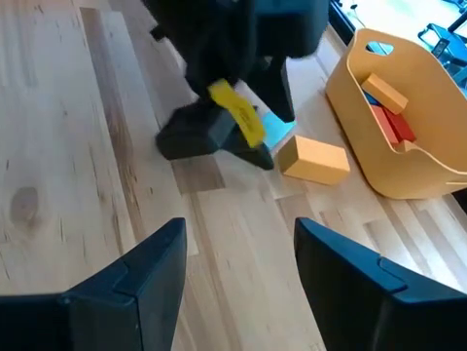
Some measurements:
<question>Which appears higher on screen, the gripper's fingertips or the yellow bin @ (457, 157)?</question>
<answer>The yellow bin @ (457, 157)</answer>
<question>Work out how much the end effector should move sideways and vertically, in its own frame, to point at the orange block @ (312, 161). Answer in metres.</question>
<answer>Right 0.081 m and down 0.034 m</answer>
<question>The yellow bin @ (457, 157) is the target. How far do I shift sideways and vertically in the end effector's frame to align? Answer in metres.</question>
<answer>Right 0.278 m and down 0.054 m</answer>
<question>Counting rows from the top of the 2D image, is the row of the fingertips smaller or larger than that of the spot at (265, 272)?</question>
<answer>Smaller</answer>
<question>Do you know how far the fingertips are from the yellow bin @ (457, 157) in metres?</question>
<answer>0.386 m</answer>
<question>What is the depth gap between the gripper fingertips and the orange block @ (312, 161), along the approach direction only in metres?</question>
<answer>0.185 m</answer>
